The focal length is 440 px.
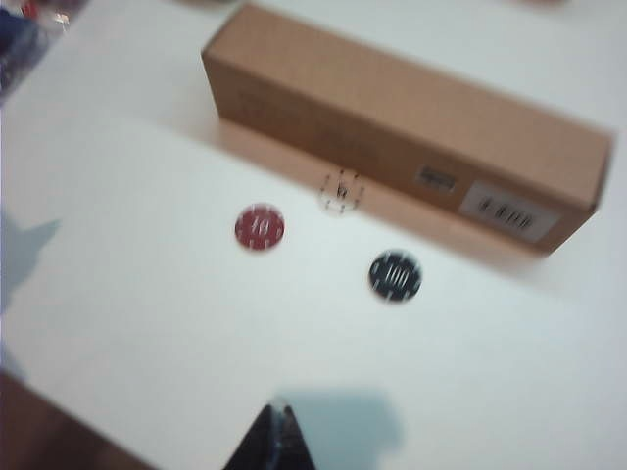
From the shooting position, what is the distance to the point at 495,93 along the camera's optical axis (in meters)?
0.31

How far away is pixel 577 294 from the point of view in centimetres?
32.5

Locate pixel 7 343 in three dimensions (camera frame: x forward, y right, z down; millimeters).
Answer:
(314, -219, 77)

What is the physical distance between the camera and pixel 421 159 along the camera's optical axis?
1.018 feet

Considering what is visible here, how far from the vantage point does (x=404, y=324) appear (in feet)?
1.04

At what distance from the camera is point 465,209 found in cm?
33.3

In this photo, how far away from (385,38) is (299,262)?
0.23 m

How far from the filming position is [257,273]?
33.3cm

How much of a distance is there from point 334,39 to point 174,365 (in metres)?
0.26

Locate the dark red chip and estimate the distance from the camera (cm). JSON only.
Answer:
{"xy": [260, 227], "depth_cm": 34.6}

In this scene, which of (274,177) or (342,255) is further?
(274,177)

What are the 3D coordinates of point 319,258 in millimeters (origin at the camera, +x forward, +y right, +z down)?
(337, 1, 19)

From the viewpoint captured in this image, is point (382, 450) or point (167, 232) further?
point (167, 232)

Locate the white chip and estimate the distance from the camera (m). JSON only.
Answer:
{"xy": [340, 191], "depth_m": 0.358}

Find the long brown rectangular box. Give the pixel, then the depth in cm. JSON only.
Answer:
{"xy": [411, 123], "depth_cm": 30.0}

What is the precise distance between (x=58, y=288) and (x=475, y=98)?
0.33 m

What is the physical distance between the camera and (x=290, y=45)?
0.33 metres

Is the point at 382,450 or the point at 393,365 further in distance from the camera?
the point at 393,365

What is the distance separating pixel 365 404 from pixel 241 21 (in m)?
0.29

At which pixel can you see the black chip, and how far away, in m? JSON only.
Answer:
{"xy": [397, 274], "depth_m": 0.330}

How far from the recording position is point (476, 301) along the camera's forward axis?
323 mm
